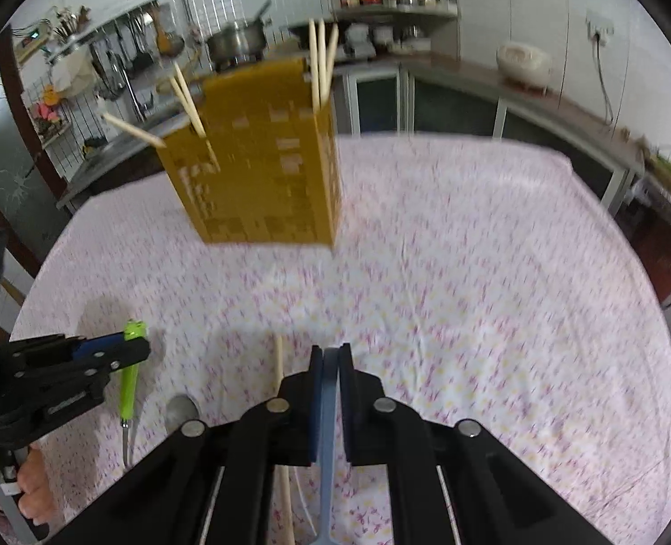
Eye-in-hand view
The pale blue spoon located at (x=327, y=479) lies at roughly 11.5 cm from the camera.
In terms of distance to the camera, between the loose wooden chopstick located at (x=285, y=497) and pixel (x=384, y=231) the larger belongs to pixel (x=384, y=231).
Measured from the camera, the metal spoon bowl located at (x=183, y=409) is 16.4 cm away.
